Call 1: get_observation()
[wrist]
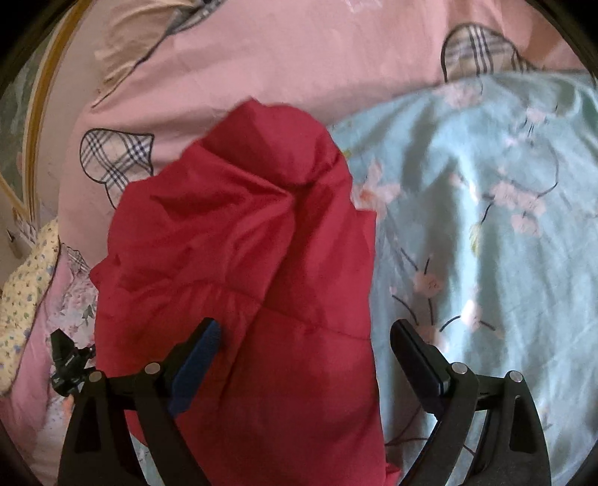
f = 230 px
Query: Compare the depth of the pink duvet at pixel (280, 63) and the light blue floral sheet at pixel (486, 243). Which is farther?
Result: pink duvet
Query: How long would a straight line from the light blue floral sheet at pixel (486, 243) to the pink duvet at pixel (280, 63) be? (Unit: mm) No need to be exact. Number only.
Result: 269
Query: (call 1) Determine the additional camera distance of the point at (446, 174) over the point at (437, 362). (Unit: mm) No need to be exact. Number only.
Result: 82
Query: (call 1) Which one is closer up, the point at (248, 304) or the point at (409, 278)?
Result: point at (248, 304)
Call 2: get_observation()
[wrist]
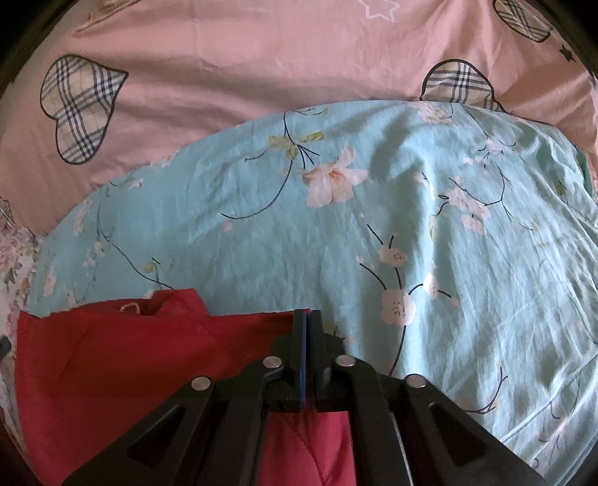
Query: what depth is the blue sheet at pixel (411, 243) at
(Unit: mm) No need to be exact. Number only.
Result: 166
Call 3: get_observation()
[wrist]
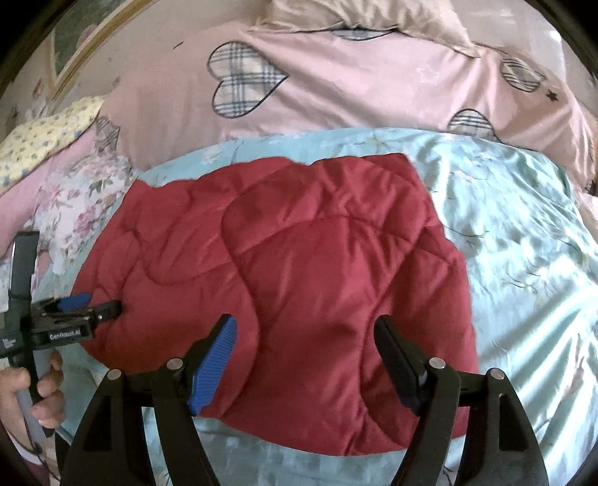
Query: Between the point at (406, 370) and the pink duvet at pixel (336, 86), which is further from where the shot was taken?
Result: pink duvet at pixel (336, 86)
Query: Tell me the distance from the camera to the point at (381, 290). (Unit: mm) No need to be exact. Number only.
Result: 143
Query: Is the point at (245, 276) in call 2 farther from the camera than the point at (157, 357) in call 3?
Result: Yep.
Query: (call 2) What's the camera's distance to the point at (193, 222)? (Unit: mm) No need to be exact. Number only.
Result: 238
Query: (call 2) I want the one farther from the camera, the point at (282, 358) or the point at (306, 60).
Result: point at (306, 60)
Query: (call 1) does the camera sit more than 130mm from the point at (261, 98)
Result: Yep.
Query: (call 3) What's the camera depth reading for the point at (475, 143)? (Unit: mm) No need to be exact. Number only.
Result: 382
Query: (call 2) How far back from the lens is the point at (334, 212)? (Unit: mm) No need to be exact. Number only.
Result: 203
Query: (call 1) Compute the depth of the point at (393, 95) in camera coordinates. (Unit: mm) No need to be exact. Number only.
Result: 211
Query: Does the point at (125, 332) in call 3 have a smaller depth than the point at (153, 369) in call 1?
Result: Nope.
